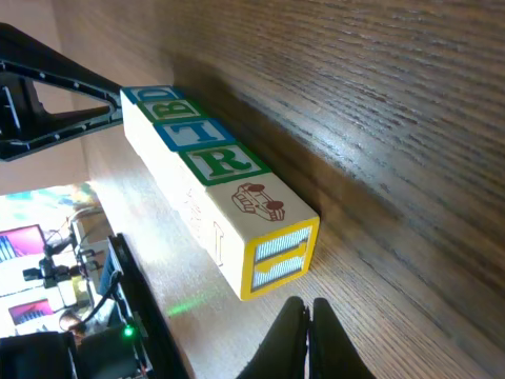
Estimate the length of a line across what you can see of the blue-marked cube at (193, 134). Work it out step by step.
Real size ≈ 2.9 cm
Edges: (161, 137), (227, 132)
Apparent size = √((227 − 161)² + (137 − 132)²) = 66 px
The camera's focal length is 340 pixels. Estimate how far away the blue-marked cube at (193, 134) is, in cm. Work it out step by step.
Depth = focal length × real size ÷ apparent size = 340 × 2.9 ÷ 66 = 14.9 cm
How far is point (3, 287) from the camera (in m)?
2.035
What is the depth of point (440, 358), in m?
0.092
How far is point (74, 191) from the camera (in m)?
2.281
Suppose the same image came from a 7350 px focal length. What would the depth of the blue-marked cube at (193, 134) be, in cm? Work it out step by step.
Depth = focal length × real size ÷ apparent size = 7350 × 2.9 ÷ 66 = 323.0 cm
